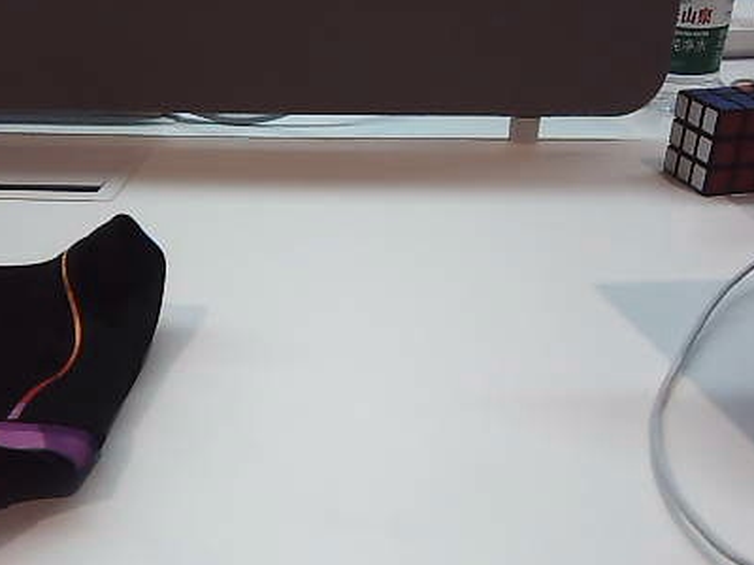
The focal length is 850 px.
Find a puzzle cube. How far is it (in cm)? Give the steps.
Location: (726, 138)
Edges: (725, 87), (725, 193)
Size in pixels = 193 − 87 = 106 px
Physical size ≈ 8.2 cm
Distance from the camera = focal length × physical size ÷ size in pixels = 850 × 8.2 ÷ 106 = 65.8 cm
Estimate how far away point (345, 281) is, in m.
0.509
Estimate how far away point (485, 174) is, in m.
0.677
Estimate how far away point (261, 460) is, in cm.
36.0
